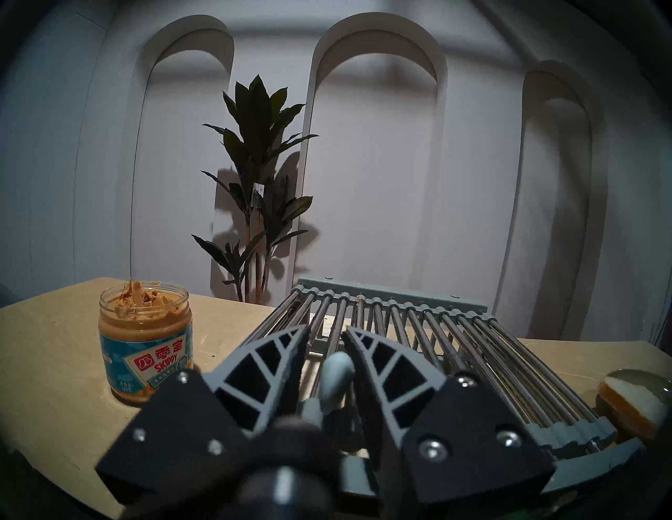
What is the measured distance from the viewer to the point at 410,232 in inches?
65.20

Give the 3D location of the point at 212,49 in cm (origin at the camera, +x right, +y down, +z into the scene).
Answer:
(-83.7, -147.9, 155.6)

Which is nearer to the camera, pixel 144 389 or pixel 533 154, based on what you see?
pixel 144 389

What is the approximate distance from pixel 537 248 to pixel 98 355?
2.198 metres

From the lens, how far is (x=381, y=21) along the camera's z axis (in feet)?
4.531

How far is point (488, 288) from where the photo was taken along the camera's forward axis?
4.902 ft

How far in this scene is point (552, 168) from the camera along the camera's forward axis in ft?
5.037

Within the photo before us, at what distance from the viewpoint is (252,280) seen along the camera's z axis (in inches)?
60.34

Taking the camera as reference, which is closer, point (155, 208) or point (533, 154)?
point (533, 154)

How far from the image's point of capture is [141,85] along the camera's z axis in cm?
155.8

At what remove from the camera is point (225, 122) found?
1.603 meters

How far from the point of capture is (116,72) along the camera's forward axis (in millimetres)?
1434

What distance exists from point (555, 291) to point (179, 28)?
3337mm

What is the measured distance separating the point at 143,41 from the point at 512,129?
100.16 inches

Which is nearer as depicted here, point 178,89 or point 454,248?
point 454,248

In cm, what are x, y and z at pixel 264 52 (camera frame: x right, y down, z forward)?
(-39.5, -124.1, 137.4)

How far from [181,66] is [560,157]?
2801mm
